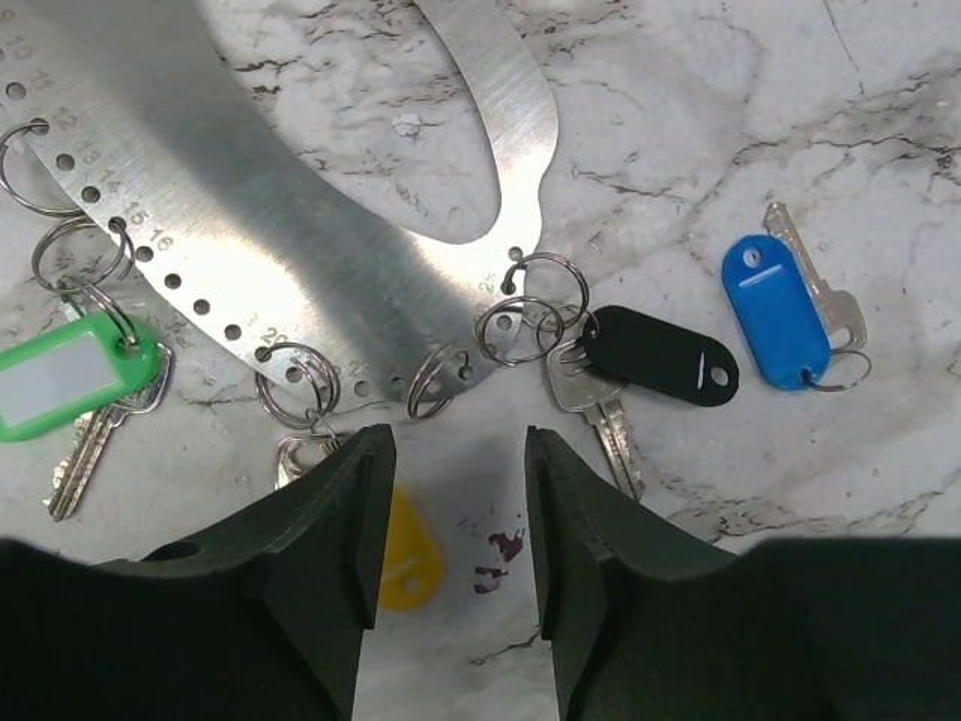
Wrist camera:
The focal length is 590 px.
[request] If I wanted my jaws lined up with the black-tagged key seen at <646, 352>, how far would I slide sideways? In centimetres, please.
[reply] 5.3 cm right
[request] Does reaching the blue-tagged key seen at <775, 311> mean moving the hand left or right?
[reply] right
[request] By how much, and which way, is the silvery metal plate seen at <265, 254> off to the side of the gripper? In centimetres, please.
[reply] 5.3 cm left
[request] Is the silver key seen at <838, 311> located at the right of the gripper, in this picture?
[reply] yes
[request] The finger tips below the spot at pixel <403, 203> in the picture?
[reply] yes
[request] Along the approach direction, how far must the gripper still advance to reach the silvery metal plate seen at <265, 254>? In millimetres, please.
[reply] 44 mm
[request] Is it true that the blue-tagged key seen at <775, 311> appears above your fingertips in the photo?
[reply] yes
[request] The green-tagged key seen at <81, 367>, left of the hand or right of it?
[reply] left
